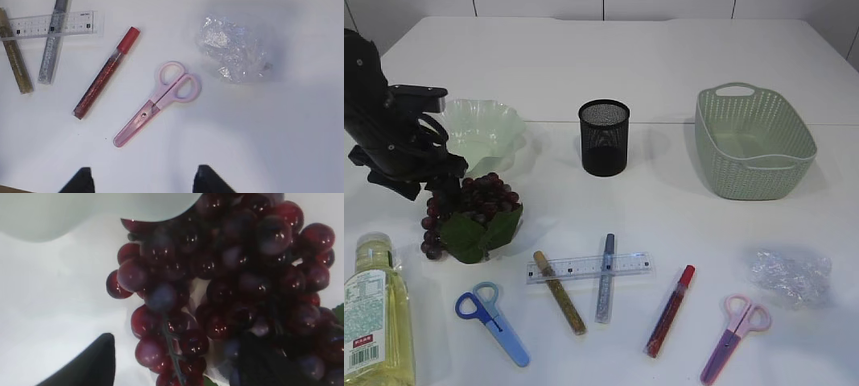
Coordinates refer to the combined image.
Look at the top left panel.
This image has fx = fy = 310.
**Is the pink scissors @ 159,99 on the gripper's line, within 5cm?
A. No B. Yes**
A.

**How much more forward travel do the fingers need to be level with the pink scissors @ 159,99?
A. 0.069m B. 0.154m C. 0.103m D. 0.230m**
D.

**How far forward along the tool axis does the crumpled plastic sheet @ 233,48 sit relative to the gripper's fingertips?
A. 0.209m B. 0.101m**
A.

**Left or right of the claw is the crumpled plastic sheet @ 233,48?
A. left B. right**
B.

